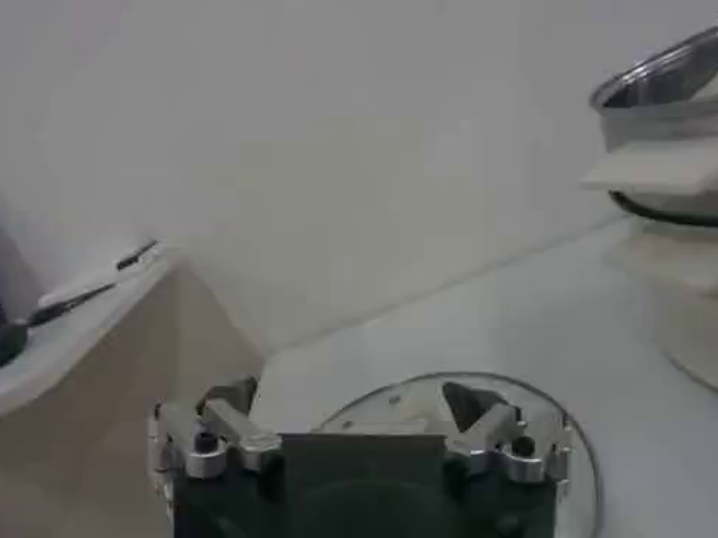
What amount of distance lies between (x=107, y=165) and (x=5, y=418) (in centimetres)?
47.3

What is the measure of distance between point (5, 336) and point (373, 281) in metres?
0.448

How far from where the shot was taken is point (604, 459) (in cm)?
35.3

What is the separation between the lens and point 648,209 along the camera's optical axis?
32.9 centimetres

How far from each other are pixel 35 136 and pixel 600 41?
729 mm

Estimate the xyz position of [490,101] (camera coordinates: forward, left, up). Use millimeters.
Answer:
(622, -165, 212)

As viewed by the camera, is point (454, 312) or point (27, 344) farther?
point (454, 312)

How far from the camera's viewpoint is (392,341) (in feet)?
2.053

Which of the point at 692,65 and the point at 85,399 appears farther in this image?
the point at 85,399

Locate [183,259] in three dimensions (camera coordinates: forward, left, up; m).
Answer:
(0.677, 0.253, 0.014)

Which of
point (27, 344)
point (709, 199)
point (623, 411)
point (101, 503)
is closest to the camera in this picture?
point (709, 199)

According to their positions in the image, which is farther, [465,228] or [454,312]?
[465,228]

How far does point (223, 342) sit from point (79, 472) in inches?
14.43

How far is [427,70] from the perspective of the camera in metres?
0.607

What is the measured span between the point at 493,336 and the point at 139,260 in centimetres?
44.5

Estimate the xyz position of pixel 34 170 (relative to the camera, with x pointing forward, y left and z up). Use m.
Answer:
(0.625, 0.443, 0.135)

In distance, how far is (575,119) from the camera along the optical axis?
63.3 centimetres

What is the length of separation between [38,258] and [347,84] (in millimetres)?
501

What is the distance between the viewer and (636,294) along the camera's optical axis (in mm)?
508

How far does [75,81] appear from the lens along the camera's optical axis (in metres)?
0.593

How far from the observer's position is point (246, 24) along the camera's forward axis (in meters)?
0.580

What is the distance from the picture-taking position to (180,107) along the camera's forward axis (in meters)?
0.609

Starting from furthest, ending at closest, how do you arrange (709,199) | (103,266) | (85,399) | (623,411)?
(85,399)
(103,266)
(623,411)
(709,199)
